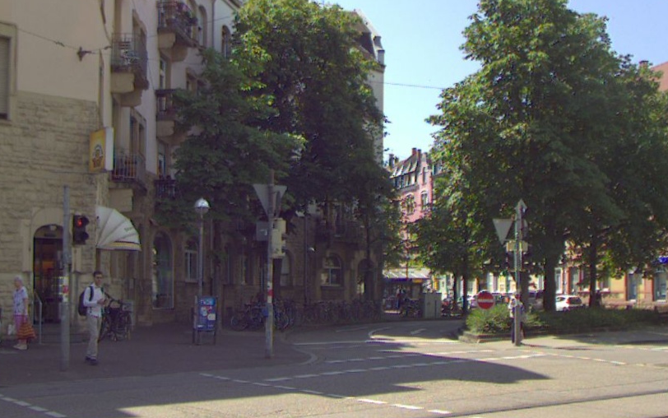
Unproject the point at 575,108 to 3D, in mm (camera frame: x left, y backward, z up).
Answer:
(-8797, -31431, 3528)

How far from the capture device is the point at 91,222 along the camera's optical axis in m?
20.6

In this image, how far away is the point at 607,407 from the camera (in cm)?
1028

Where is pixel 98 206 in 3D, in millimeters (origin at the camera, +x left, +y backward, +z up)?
(6298, -21062, 58)

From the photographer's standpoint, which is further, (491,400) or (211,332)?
(211,332)

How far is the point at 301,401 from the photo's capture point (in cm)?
1048

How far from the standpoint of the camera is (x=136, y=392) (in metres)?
11.2

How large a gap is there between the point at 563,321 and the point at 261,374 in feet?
63.6

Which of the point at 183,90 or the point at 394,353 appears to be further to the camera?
the point at 183,90

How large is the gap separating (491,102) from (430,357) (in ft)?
51.3

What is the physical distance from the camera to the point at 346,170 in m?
35.2

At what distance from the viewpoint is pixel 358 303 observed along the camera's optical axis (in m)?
43.8

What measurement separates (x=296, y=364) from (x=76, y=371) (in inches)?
166

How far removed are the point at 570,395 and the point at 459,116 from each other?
69.2 ft

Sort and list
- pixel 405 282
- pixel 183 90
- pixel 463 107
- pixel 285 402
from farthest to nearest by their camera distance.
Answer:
pixel 405 282 → pixel 463 107 → pixel 183 90 → pixel 285 402

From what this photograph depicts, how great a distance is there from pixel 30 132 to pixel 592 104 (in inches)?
827

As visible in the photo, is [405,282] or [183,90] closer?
[183,90]

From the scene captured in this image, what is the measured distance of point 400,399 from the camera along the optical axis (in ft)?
35.0

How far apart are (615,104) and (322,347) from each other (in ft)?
69.7

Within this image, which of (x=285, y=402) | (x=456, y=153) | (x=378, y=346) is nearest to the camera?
(x=285, y=402)

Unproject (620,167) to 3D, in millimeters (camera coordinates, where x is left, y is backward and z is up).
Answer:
(-12594, -37882, 1715)

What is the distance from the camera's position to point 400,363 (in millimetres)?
16130

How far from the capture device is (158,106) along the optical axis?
3218cm
